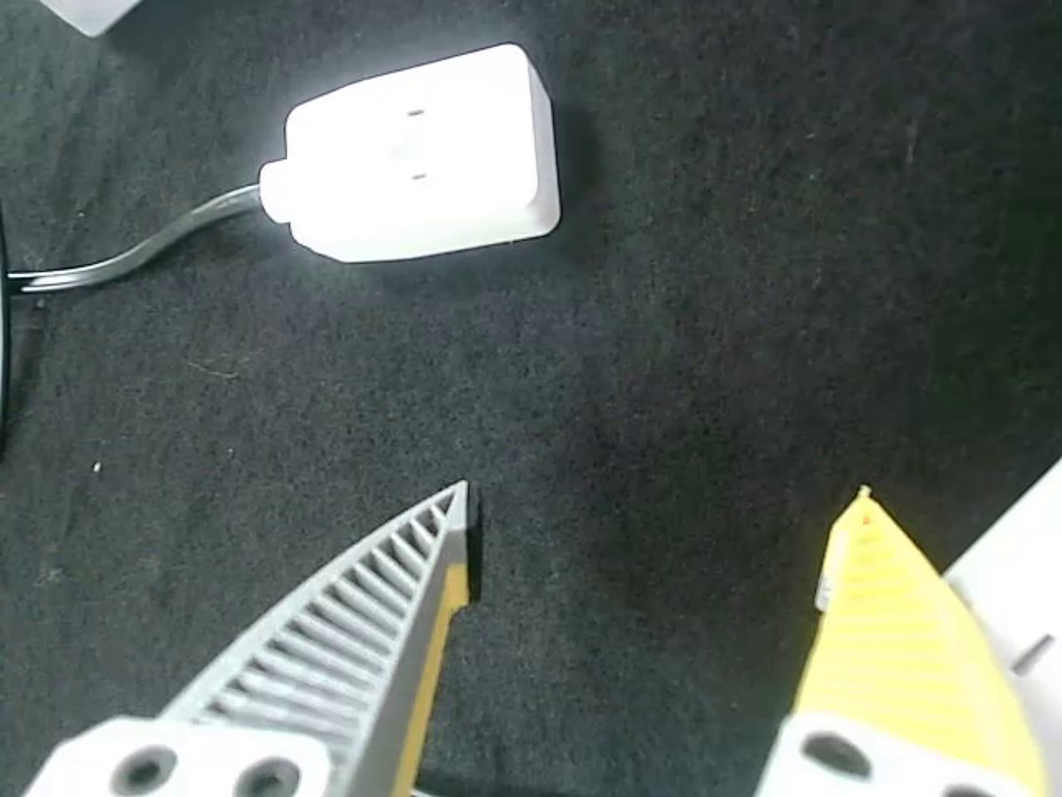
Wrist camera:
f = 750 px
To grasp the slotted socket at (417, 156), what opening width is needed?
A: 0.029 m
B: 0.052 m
A: 0.029 m
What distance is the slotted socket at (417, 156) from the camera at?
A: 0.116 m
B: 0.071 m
A: 0.116 m
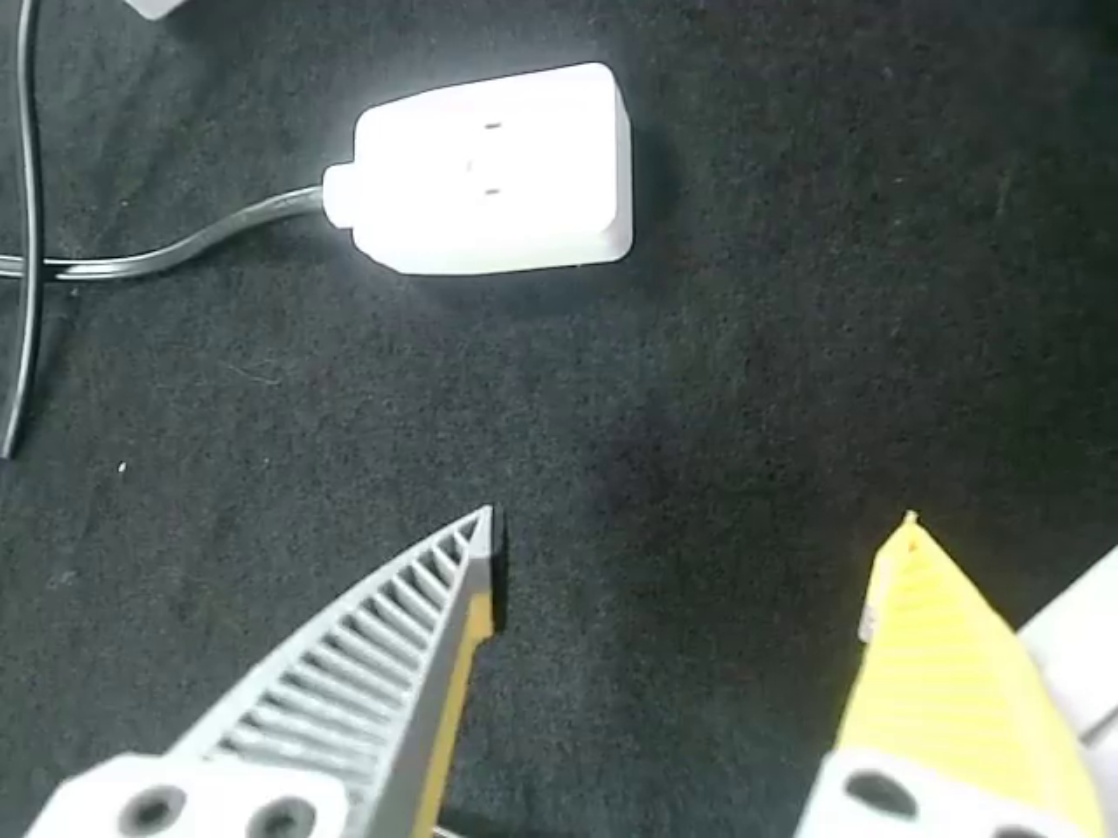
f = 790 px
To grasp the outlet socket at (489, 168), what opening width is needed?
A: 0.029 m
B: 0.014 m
A: 0.029 m
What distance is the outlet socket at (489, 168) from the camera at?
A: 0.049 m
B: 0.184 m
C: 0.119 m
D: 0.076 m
C: 0.119 m
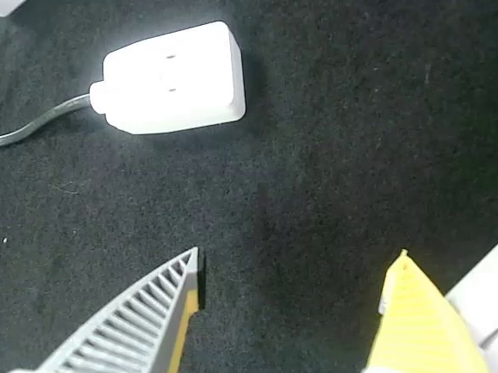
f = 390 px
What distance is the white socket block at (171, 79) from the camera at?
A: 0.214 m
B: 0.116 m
B: 0.116 m
